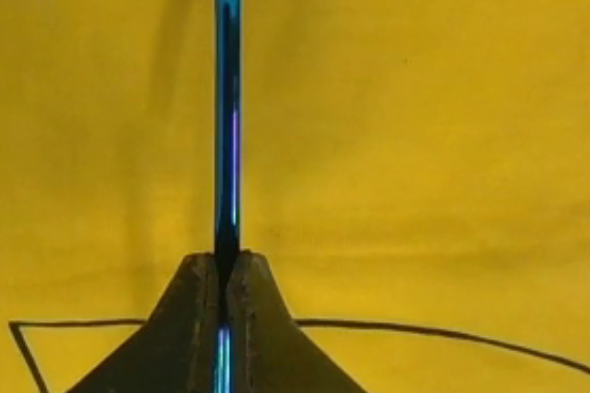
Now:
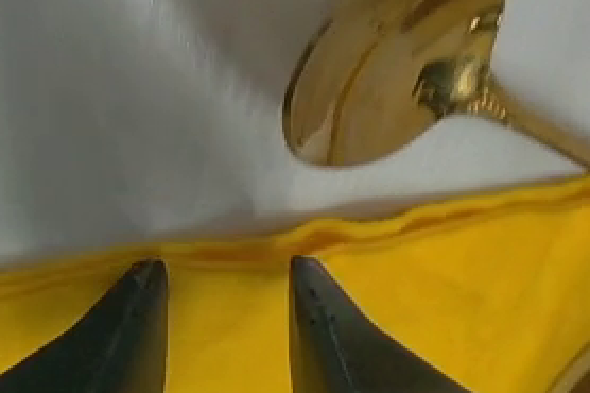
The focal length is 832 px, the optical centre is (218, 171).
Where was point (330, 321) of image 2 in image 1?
on the gripper
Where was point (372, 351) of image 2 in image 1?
on the gripper
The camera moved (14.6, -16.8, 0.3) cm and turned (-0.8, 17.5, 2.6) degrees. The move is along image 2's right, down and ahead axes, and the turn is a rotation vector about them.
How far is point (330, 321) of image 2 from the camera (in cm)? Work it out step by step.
In image 1: it moves with the camera, so can't triangulate
Estimated depth ≈ 10.8 cm
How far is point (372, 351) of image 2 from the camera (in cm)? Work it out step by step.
In image 1: it moves with the camera, so can't triangulate
Estimated depth ≈ 9.8 cm
